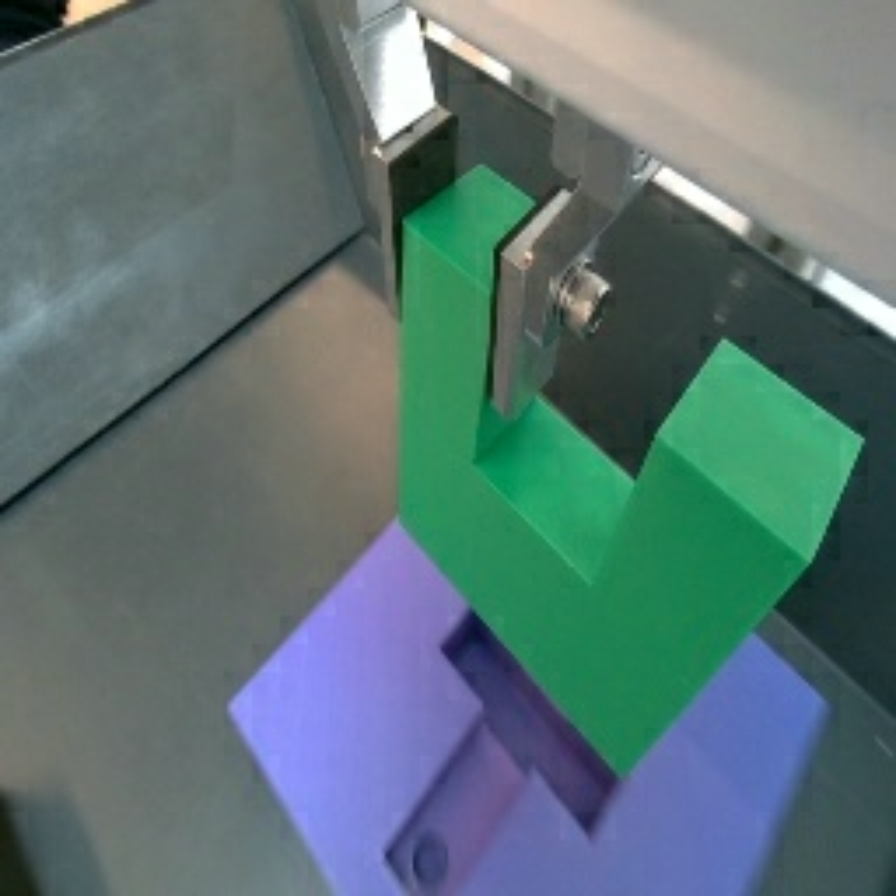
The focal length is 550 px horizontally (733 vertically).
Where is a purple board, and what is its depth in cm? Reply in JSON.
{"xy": [404, 743], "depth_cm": 28.3}
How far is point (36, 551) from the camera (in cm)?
38.8
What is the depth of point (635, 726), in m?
0.15
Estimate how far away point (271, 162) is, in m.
0.50
